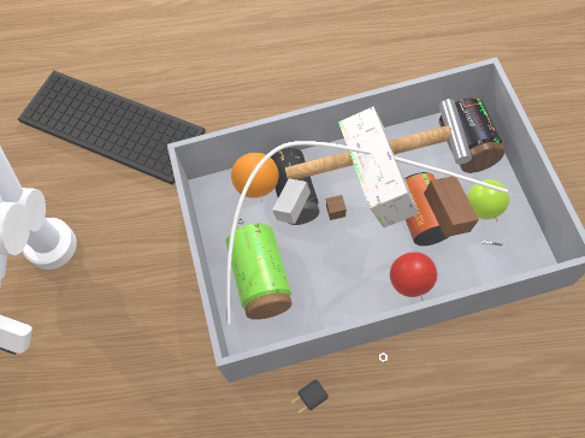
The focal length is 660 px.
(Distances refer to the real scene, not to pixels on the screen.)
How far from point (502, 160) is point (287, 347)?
1.803 ft

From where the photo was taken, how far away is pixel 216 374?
107.9 centimetres

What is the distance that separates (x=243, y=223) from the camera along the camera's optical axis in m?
1.190

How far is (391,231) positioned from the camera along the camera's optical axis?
116.5 centimetres

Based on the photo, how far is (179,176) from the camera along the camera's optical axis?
110.4cm

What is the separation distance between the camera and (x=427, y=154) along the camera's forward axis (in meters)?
1.226

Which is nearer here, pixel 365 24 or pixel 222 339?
pixel 222 339

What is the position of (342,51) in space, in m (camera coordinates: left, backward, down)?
(-0.102, -1.343, -0.342)

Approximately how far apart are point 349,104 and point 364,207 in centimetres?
18.6

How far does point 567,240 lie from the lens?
1.062 meters

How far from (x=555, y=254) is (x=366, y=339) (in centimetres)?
35.9

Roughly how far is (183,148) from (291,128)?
19.5 cm

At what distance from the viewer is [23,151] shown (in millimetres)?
1289

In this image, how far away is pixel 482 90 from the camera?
1.234 meters

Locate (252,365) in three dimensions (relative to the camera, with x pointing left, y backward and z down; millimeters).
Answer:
(62, -1011, 226)

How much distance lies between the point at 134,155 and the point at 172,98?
15.5cm

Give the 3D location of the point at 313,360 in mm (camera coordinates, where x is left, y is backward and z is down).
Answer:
(-35, -1079, 234)

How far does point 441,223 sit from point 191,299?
0.443 metres

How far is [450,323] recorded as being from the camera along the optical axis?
1.091 meters
